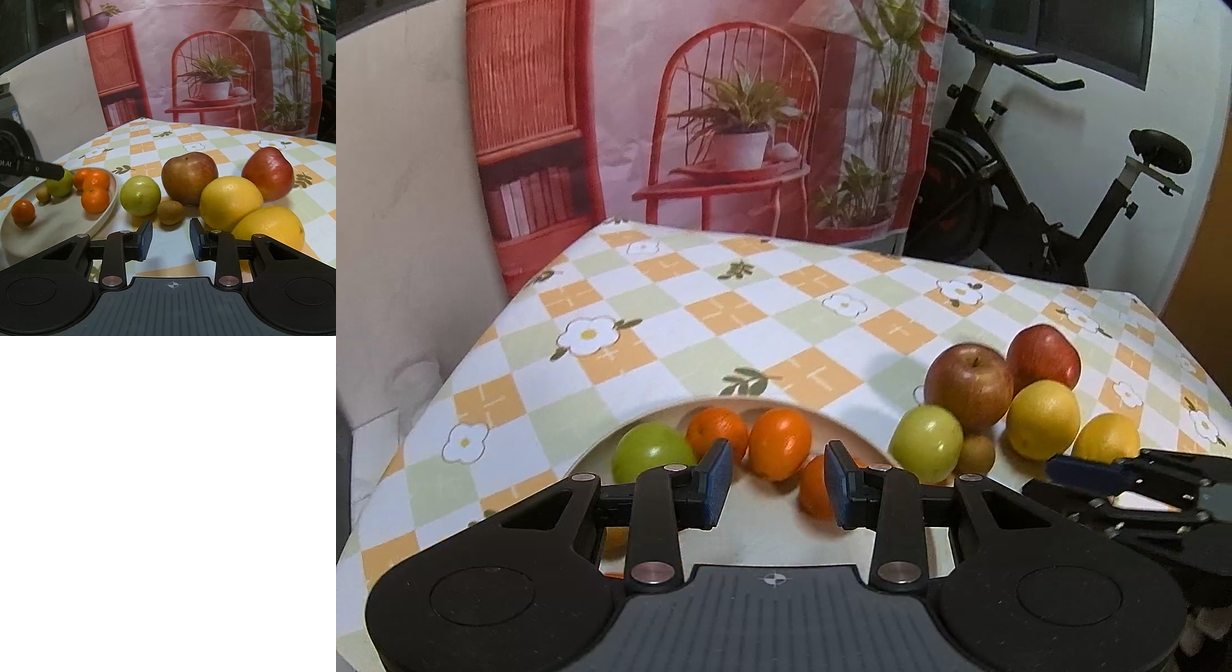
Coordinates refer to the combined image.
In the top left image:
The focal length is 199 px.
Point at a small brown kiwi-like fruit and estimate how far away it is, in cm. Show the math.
Pixel: (170, 212)
Edges: (156, 212), (184, 212)
Span in the image = 184 - 156 = 28 px
Real span ~ 3.0 cm
Depth = focal length * real span / span in the image = 199 * 3.0 / 28 = 21.3 cm
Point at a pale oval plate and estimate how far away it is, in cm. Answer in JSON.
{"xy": [105, 217], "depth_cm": 21.3}
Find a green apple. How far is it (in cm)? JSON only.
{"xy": [60, 186], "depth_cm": 27.7}
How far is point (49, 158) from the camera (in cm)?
118.7
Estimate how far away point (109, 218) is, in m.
0.241
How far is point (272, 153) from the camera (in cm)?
20.0
